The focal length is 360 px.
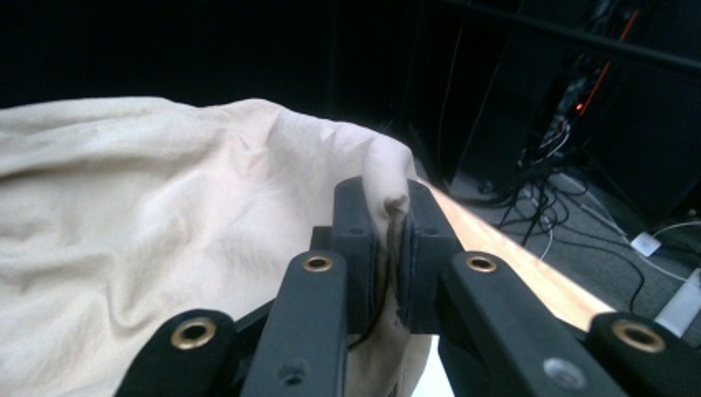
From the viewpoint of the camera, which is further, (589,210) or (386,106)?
(589,210)

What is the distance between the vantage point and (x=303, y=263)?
7.1 cm

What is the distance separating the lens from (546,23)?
0.84 metres

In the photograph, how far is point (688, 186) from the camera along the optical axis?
1.14 meters

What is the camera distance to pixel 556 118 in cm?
151.0

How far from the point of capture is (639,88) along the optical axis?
1299 millimetres

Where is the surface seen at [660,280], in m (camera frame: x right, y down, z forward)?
(1.071, 0.284, 1.230)

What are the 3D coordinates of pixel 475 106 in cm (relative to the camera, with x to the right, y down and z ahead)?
(40.1, -29.2, 114.7)

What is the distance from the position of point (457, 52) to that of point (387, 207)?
112.8 cm

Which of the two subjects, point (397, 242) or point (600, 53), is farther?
point (600, 53)

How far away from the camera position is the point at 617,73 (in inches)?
54.77

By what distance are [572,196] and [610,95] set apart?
0.43m

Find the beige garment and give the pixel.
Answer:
(151,224)

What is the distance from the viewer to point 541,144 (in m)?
1.56

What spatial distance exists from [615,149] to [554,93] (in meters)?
0.33

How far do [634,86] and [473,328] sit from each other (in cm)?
168.6

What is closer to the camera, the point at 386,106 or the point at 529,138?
the point at 386,106

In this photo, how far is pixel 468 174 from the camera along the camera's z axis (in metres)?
1.41
